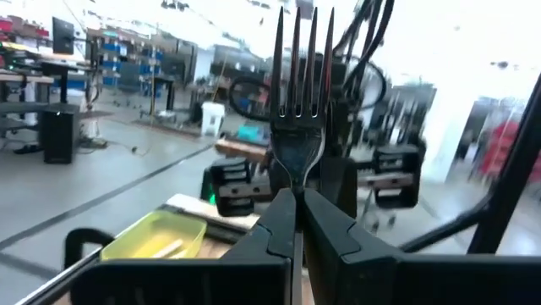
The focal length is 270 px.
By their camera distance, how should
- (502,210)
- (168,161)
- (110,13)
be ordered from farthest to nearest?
1. (110,13)
2. (168,161)
3. (502,210)

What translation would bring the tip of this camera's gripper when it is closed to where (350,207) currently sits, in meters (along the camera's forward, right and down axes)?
(0.124, 0.056, 0.026)

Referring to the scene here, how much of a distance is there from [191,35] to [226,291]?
18.948 ft

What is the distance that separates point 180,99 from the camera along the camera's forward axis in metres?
5.425

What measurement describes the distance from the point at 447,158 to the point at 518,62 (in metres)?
1.722

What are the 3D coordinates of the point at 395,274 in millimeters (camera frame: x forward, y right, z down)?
(38, 17, 17)

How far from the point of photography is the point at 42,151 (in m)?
3.184

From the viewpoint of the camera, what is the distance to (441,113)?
14.402 feet

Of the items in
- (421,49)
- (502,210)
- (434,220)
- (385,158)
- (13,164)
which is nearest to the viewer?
(385,158)

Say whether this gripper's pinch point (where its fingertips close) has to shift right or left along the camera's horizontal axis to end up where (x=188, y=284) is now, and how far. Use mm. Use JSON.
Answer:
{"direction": "left", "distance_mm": 21}

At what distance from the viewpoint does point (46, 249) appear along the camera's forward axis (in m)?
1.734

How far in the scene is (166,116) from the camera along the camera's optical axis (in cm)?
548.6

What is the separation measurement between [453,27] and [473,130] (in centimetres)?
164.6

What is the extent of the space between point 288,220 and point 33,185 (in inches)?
127.12

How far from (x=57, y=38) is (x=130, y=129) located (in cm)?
184.3

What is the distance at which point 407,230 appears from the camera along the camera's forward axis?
2.950 m

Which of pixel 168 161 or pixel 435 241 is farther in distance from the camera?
pixel 168 161

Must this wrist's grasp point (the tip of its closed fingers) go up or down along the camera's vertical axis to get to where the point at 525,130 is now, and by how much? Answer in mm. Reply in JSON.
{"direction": "up", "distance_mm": 65}

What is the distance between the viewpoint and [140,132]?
4.852 metres

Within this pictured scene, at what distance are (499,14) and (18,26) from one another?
6.868 meters

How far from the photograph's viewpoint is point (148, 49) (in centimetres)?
521.3

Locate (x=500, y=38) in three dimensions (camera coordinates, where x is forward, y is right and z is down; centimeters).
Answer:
(403.9, 339.7, -172.9)

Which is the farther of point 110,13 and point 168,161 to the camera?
point 110,13

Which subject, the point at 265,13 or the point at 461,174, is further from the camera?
the point at 265,13

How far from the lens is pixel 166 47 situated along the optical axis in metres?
5.209

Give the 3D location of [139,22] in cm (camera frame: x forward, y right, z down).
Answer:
(508.6, -247.9, -247.4)

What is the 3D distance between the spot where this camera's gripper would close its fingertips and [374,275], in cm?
6.6
